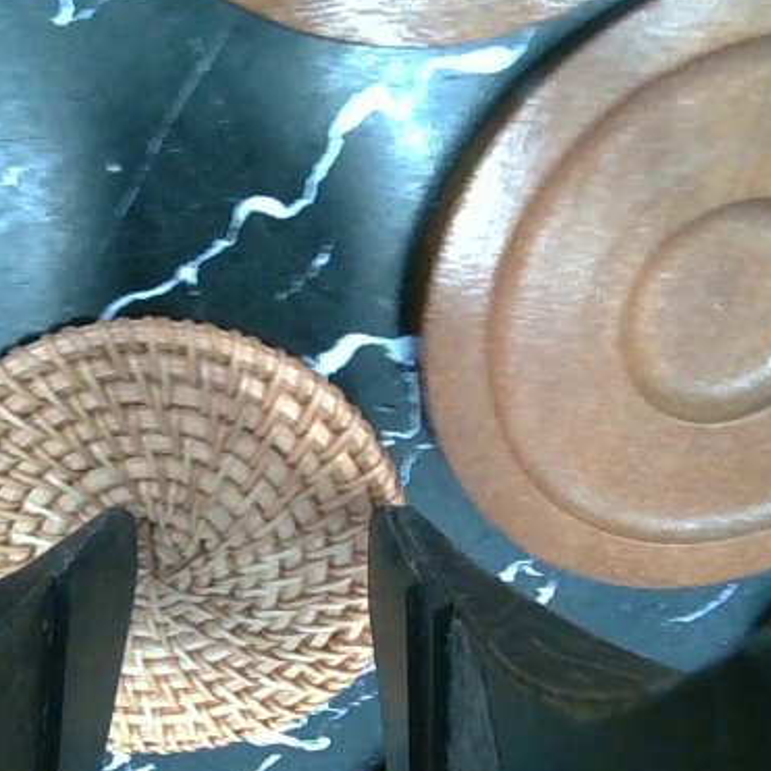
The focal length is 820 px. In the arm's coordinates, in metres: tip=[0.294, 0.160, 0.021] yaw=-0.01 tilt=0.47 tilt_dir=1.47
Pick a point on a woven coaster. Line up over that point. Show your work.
Woven coaster: at (250, 476)
Spot straight below the gripper: (251, 510)
Gap right in the image ≈ 0.000 m
Gap up in the image ≈ 0.007 m
Image right, in the arm's axes = (cos(yaw), sin(yaw)) = (cos(-0.01), sin(-0.01)) = (1.000, -0.010)
Image up, in the arm's axes = (-sin(yaw), cos(yaw)) = (0.010, 1.000)
Move = gap right · image right + gap up · image up = 0.000 · (1.000, -0.010) + 0.007 · (0.010, 1.000) = (0.000, 0.007) m
New position = tip + move = (0.294, 0.160) + (0.000, 0.007) = (0.294, 0.167) m
Length of the move = √(0.000² + 0.007²) = 0.007 m
Lined up before the move (within 0.02 m)? 0.007 < 0.02, so yes
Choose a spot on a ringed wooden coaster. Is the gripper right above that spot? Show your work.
Ringed wooden coaster: at (695, 296)
Spot straight below the gripper: (251, 510)
Gap right in the image ≈ 0.077 m
Gap up in the image ≈ 0.041 m
Image right, in the arm's axes = (cos(yaw), sin(yaw)) = (cos(-0.01), sin(-0.01)) = (1.000, -0.010)
Image up, in the arm's axes = (-sin(yaw), cos(yaw)) = (0.010, 1.000)
Move = gap right · image right + gap up · image up = 0.077 · (1.000, -0.010) + 0.041 · (0.010, 1.000) = (0.077, 0.040) m
New position = tip + move = (0.294, 0.160) + (0.077, 0.040) = (0.371, 0.200) m
Length of the move = √(0.077² + 0.040²) = 0.087 m
Lined up (within 0.02 m)? 0.087 ≥ 0.02, so no
